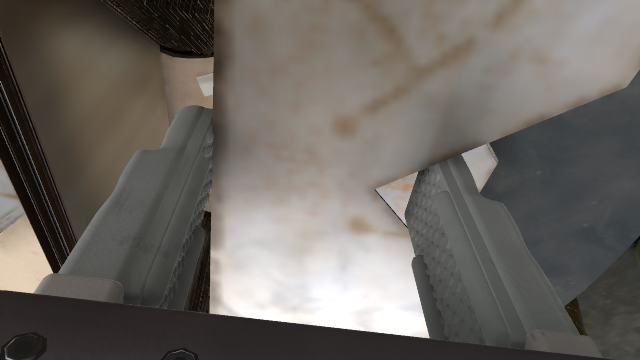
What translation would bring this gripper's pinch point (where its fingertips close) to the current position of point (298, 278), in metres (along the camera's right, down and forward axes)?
(-0.007, 0.042, 0.031)

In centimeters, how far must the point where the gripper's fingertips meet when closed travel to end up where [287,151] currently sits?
1.6

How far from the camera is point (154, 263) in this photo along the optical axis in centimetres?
8.6

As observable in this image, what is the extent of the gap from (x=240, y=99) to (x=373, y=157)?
0.040 m

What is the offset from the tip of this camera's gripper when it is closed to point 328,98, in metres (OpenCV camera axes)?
(0.003, -0.016, -0.028)

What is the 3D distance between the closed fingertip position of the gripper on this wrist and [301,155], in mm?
14

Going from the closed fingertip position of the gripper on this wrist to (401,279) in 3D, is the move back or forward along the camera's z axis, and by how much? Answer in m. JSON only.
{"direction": "forward", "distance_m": 0.026}

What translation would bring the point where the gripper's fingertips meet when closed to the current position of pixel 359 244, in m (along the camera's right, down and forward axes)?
(0.015, 0.027, 0.013)

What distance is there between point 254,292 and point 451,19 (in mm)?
130

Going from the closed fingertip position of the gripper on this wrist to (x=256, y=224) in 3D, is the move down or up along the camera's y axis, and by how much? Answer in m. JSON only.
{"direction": "down", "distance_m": 0.020}

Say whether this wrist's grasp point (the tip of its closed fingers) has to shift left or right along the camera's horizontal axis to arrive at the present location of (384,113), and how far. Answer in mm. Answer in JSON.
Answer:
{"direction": "right", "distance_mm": 18}

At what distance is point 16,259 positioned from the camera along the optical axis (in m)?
0.432

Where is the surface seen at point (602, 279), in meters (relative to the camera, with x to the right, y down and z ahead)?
(0.778, 0.274, 1.346)

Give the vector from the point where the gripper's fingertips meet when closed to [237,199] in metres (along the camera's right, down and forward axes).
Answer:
(-0.025, 0.011, 0.003)

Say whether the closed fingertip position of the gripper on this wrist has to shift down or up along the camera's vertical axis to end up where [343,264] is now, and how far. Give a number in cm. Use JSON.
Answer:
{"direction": "down", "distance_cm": 3.5}

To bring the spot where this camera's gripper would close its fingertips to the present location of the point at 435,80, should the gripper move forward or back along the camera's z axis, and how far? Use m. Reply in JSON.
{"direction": "back", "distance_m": 0.034}

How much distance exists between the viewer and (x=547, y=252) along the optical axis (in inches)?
12.55

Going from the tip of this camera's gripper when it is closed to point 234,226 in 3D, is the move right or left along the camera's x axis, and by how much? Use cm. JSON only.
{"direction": "left", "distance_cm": 2.8}

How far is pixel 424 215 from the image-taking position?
141 mm

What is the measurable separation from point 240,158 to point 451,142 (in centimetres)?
6.0
